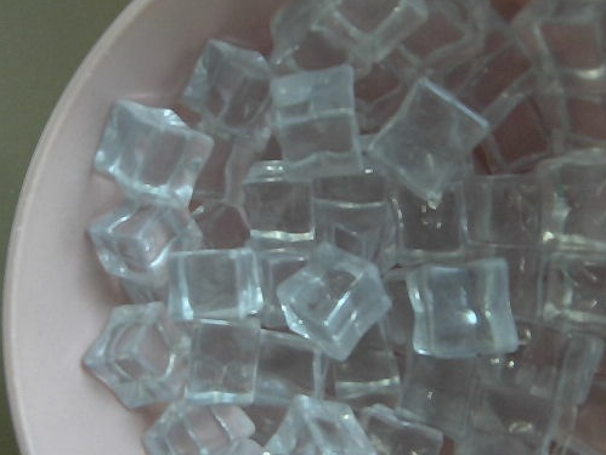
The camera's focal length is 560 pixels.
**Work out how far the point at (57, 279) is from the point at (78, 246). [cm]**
About 1.1 cm.

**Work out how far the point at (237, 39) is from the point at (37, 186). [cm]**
About 7.0 cm.

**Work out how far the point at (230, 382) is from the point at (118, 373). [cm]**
About 3.3 cm.

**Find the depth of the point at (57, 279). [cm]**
About 14.8 cm.

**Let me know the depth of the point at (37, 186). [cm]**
About 13.8 cm.

